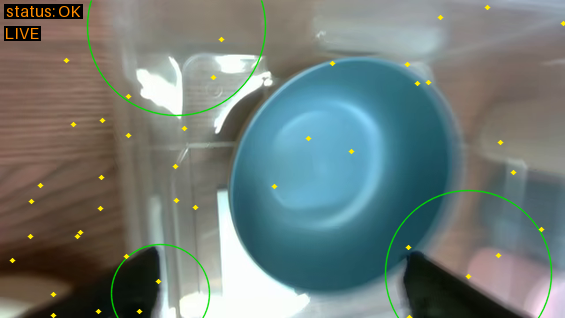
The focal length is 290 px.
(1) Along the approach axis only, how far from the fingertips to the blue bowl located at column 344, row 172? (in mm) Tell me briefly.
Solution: Something like 169 mm.
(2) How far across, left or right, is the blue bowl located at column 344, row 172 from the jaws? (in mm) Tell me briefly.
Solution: 58 mm right.
